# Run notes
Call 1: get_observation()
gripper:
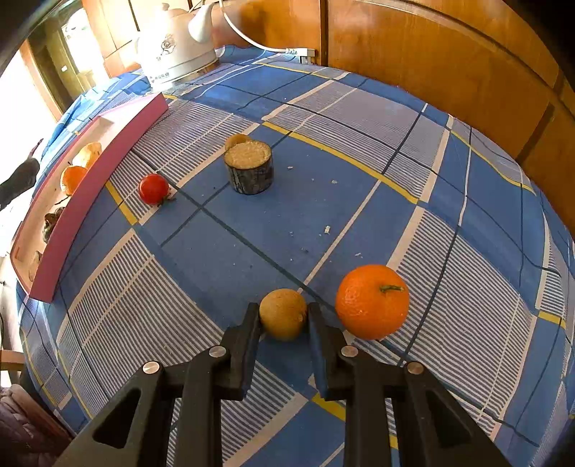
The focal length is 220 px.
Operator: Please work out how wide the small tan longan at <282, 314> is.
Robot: 2.3 cm
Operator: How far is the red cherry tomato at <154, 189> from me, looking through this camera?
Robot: 14.6 cm
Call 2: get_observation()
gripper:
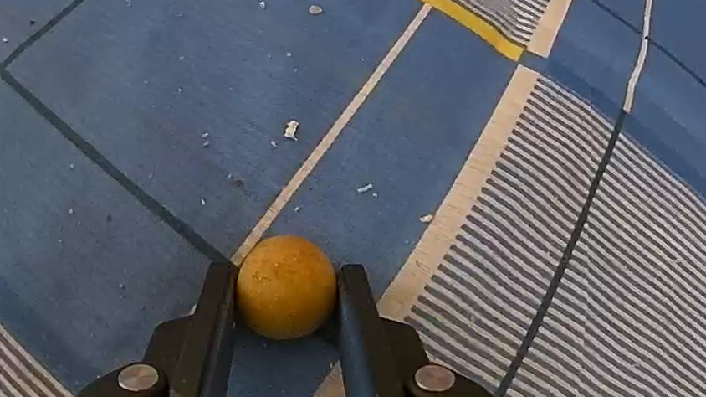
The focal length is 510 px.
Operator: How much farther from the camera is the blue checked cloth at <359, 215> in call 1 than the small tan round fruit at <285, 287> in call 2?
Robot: 3.9 cm
